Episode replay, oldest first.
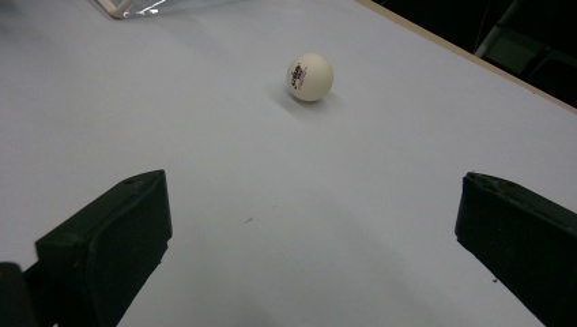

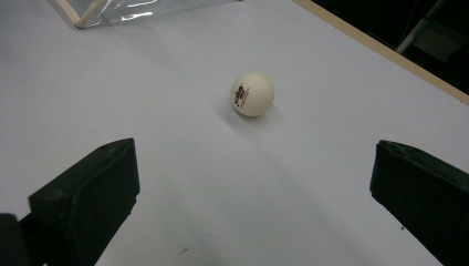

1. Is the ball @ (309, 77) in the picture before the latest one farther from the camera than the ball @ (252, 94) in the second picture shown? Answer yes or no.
yes
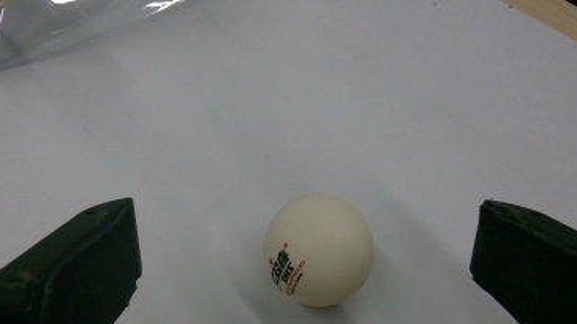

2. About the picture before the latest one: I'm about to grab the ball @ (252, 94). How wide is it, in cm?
4
